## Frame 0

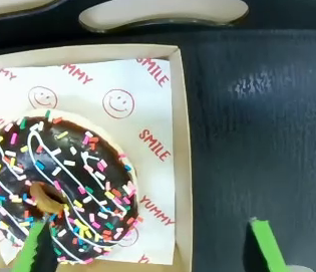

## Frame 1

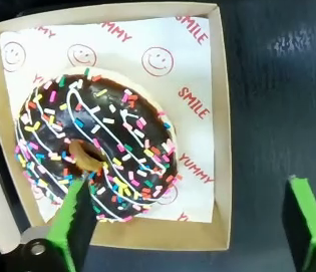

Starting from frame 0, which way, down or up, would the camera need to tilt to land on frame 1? down
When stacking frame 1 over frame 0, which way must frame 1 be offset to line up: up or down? down
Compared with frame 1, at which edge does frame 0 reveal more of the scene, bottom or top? top
